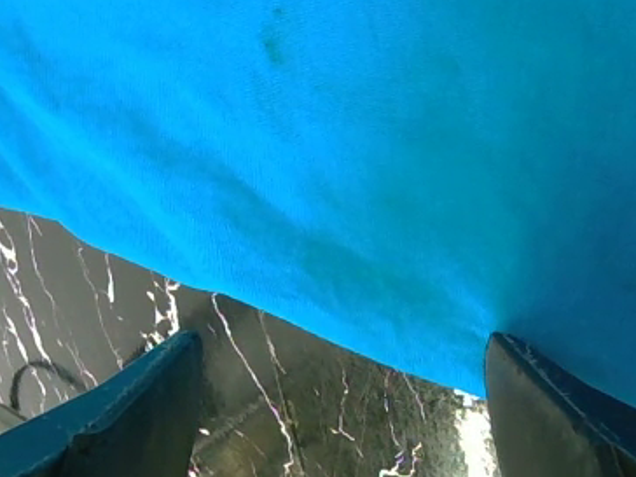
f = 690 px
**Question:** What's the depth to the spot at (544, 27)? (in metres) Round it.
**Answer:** Roughly 0.12 metres

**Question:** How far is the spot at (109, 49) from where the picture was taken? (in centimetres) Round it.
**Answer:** Roughly 21 centimetres

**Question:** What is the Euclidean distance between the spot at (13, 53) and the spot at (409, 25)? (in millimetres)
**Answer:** Roughly 172 millimetres

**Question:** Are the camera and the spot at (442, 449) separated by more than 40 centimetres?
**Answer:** No

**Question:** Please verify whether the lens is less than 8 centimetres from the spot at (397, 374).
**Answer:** No

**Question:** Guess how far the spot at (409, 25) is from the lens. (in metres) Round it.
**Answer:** Roughly 0.14 metres

